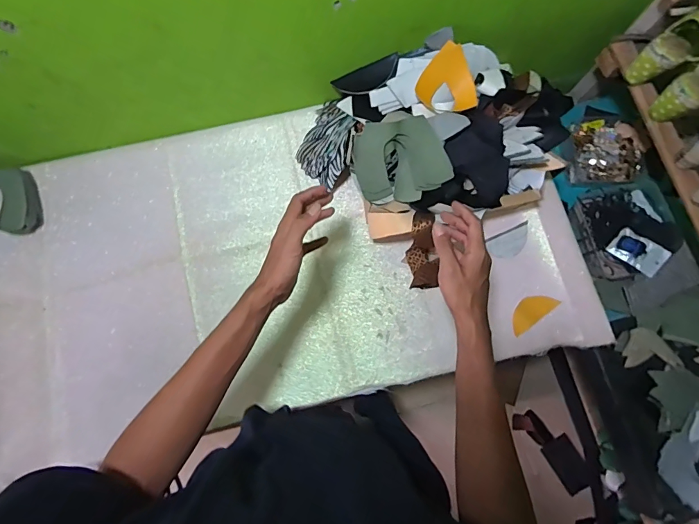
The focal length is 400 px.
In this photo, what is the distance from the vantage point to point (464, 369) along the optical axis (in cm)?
48.5

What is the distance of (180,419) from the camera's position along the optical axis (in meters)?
0.433

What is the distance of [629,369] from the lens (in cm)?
89.4

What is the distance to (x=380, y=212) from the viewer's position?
0.728 meters

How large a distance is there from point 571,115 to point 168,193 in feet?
3.215

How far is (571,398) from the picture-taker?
4.835 ft

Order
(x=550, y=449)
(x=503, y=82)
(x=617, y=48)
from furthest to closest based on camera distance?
(x=550, y=449)
(x=617, y=48)
(x=503, y=82)

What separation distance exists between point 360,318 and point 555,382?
41.62 inches

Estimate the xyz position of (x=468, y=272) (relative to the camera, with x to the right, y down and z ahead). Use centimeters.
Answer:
(14.1, 1.1, 48.2)

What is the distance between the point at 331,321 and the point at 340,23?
532mm

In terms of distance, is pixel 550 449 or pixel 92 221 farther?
pixel 550 449

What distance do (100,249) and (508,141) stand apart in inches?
31.84

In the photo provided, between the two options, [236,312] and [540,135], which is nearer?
[236,312]

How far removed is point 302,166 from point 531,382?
1185 mm

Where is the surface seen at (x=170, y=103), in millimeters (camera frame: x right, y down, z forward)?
(-348, -310, 757)

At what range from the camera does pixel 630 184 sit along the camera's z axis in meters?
0.936

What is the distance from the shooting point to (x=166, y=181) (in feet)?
2.701

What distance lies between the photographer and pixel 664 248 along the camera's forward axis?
86.5 cm

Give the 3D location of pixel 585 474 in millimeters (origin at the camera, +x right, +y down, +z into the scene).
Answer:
(791, 706, 1419)

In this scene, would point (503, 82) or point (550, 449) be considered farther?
point (550, 449)

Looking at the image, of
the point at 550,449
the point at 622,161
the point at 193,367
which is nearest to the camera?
the point at 193,367

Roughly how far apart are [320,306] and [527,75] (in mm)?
581

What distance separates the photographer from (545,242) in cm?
81.1
